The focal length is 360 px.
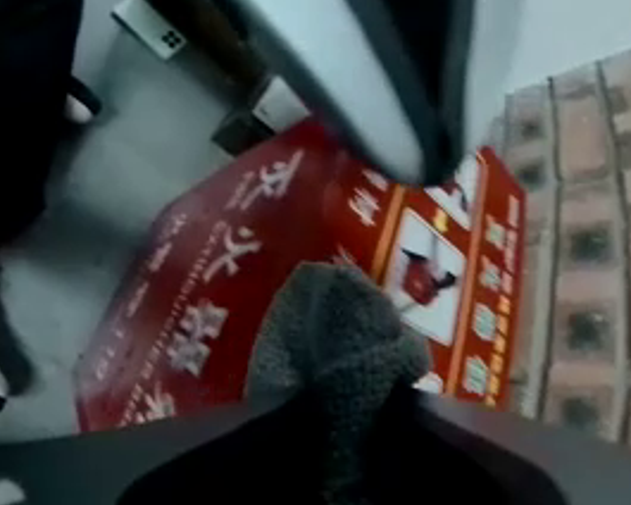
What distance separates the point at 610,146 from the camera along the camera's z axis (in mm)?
259

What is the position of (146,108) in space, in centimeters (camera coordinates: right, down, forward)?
(-34.8, -28.3, 66.8)

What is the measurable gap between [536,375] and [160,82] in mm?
804

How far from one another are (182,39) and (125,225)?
42.5cm

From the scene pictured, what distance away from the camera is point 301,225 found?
18.5 centimetres

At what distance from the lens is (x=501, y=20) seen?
0.066m

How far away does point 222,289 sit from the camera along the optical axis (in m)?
0.222

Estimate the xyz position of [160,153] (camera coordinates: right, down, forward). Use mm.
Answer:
(-314, -192, 686)

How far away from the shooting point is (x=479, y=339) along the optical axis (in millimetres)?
219

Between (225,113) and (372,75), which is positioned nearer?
(372,75)

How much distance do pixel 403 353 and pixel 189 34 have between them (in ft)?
2.788

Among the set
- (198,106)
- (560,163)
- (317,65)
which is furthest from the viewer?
(198,106)

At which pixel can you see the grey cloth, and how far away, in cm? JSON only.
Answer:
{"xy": [339, 341], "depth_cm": 10.8}

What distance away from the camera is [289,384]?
11.0cm

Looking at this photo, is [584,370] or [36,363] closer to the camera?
[584,370]

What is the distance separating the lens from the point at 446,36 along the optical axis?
2.67 inches

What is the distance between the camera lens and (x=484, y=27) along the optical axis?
6.7 centimetres

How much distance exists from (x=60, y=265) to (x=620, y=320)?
74.9 centimetres
